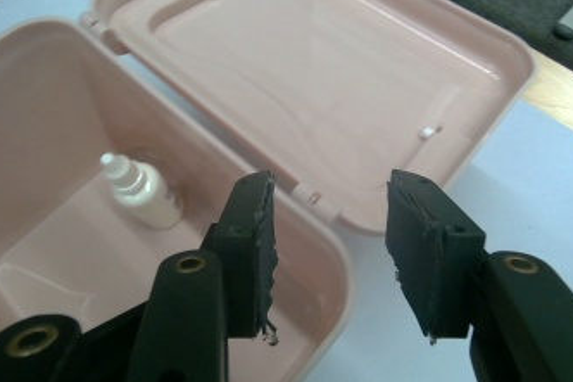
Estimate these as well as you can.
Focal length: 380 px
Which horizontal direction in the image must a gripper holding the white bottle seen at 140,192 go to deliver it to the pink lid, left or right?
Right.

Where should a robot be, right or left of the white bottle seen at 140,192, to pull it away from the side edge of the picture it's nearest?
Right.

Sweeping upward from the bottom border of the picture, would the white bottle seen at 140,192 be reached after the pink lid?
No.

